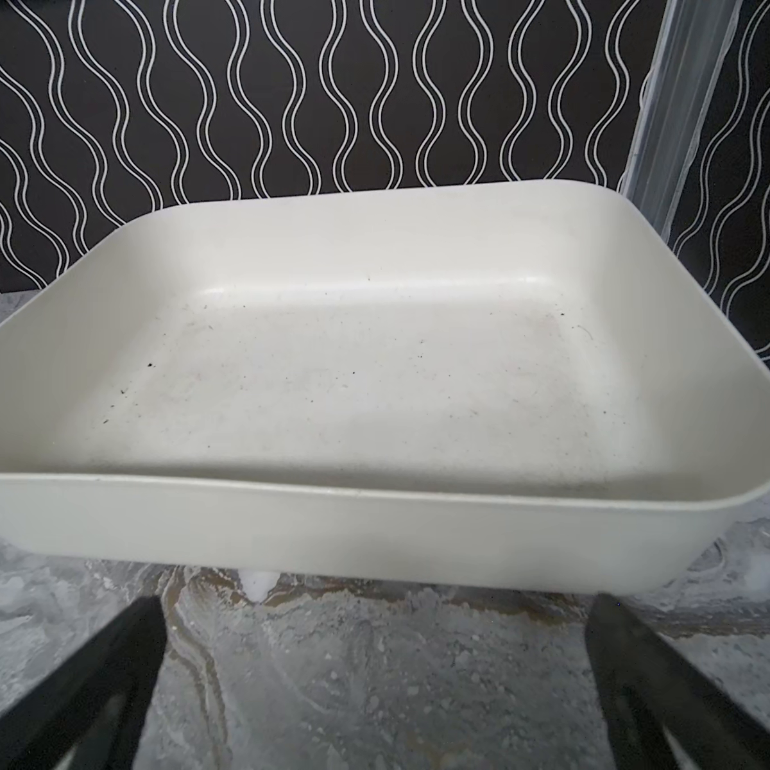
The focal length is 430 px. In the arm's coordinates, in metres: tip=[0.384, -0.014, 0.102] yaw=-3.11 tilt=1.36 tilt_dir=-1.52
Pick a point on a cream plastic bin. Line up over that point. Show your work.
Cream plastic bin: at (444, 383)
Where the gripper would land: (396, 744)
Gap right in the image ≈ 0.041 m
Gap up in the image ≈ 0.176 m
Image right, in the arm's axes = (cos(yaw), sin(yaw)) = (cos(-3.11), sin(-3.11)) = (-1.000, -0.032)
Image up, in the arm's axes = (-sin(yaw), cos(yaw)) = (0.032, -1.000)
Move = gap right × image right + gap up × image up = 0.041 × (-1.000, -0.032) + 0.176 × (0.032, -1.000) = (-0.035, -0.177) m
Goal = tip + move = (0.384, -0.014) + (-0.035, -0.177) = (0.349, -0.191) m
Length of the move = √((-0.035)² + (-0.177)²) = 0.180 m
Lined up to begin with (within 0.02 m)? 0.180 ≥ 0.02, so no
